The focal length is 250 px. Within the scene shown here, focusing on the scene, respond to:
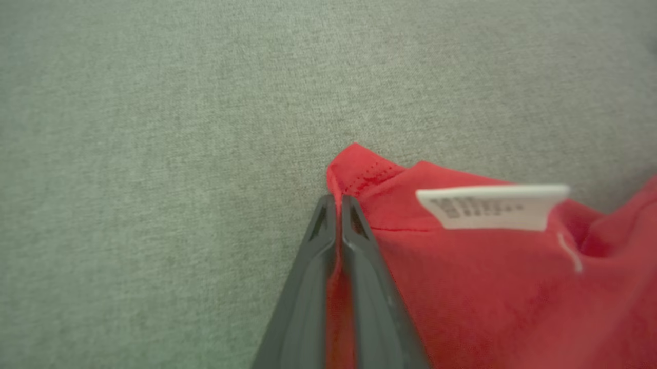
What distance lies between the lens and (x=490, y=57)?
129 millimetres

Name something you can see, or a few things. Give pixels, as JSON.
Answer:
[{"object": "white care tag", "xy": [492, 206]}]

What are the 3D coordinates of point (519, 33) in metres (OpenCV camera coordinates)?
(0.112, -0.095, 0.139)

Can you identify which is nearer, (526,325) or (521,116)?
(526,325)

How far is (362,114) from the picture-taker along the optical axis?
0.11 m

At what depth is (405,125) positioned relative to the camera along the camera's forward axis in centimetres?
11.1

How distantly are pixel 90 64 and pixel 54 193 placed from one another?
2.66 inches

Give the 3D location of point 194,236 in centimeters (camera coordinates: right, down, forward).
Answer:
(-5.0, 1.5, 9.0)

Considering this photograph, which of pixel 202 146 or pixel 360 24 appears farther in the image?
pixel 360 24

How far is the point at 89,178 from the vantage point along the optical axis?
0.312 feet

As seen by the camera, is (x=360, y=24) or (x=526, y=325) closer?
(x=526, y=325)

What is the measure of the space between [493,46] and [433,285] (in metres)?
0.13

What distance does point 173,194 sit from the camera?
9.5cm

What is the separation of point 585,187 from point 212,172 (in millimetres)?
164

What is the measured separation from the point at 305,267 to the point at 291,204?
1.25 inches

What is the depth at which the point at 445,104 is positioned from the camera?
4.56 inches

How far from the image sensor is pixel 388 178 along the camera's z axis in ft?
0.34

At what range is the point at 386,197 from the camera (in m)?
0.10
